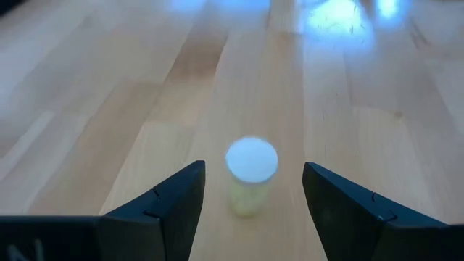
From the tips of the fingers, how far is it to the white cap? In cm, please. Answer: ~1.1 cm
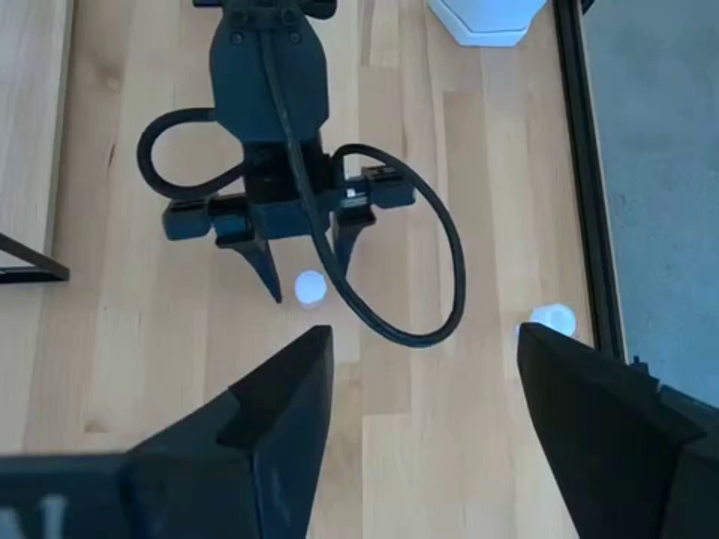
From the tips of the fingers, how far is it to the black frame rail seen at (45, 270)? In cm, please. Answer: ~40.7 cm
